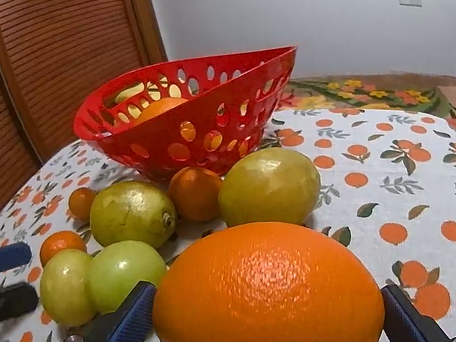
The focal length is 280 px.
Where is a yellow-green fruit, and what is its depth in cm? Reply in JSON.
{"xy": [273, 184], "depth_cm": 16.1}
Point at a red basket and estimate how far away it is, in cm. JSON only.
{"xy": [233, 93], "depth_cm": 17.7}
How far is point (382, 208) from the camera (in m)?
0.203
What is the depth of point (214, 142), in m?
0.219
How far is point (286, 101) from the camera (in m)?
1.142
